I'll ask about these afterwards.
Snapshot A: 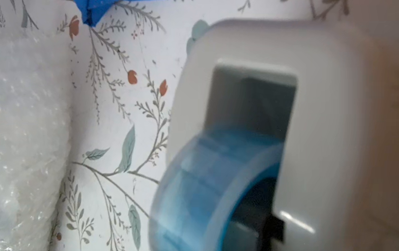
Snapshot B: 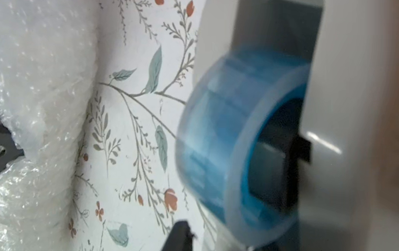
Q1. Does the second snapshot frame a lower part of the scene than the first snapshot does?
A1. yes

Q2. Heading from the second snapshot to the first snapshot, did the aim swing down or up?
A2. up

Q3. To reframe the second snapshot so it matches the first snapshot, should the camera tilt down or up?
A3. up

